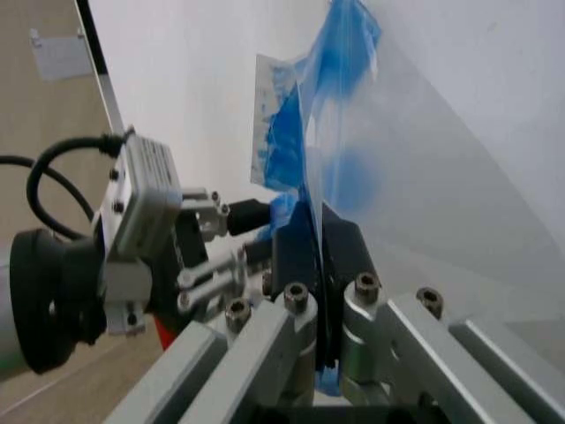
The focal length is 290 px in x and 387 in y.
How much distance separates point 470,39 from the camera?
0.243 metres

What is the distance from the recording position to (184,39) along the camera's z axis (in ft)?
1.785

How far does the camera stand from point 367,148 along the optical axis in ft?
1.055

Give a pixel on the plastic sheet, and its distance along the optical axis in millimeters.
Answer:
(406,177), 301 millimeters

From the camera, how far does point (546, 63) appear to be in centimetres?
21.4

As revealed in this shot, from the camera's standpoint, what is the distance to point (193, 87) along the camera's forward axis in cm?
56.0

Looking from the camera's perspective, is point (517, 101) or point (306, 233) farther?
point (517, 101)

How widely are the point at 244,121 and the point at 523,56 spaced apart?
35.9 cm

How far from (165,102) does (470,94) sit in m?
0.599

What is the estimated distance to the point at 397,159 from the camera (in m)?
0.303

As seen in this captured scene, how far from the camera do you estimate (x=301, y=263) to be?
10.3cm

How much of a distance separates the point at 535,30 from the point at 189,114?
1.770 feet

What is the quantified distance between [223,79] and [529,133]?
415mm

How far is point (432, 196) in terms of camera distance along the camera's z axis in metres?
0.286

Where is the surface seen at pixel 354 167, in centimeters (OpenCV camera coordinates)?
(8.6, -4.1, 33.1)

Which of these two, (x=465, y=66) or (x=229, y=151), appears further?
(x=229, y=151)

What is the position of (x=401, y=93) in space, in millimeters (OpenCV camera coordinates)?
(124, -92, 290)

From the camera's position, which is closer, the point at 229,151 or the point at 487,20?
the point at 487,20
